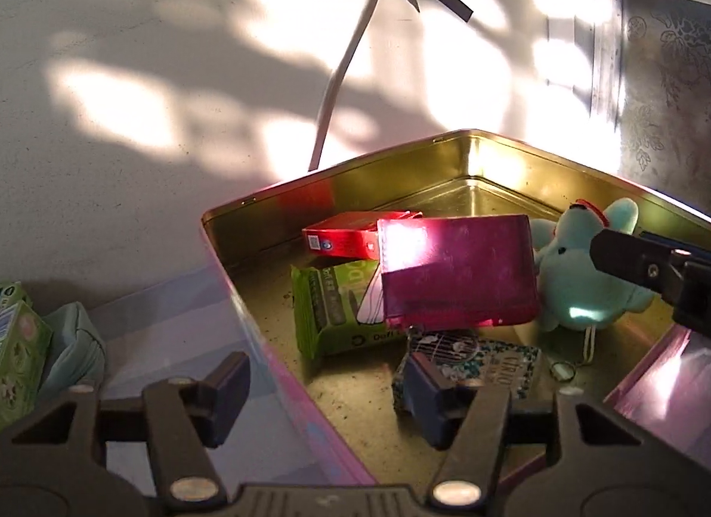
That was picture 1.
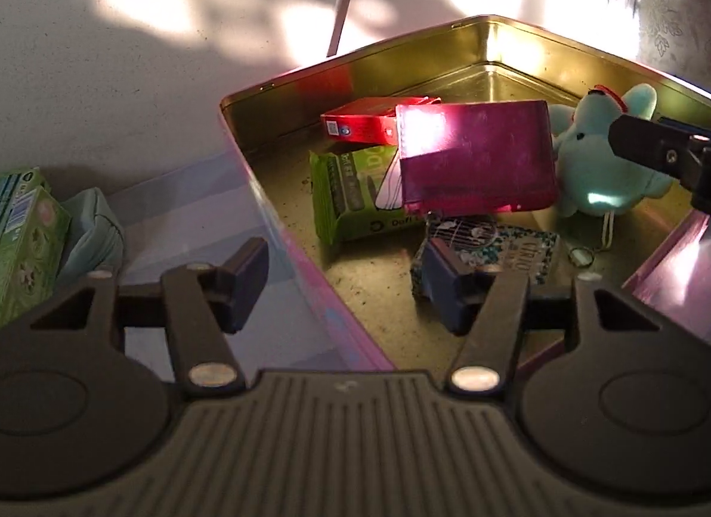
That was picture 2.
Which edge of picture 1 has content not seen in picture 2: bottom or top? top
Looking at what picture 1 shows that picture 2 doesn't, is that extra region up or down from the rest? up
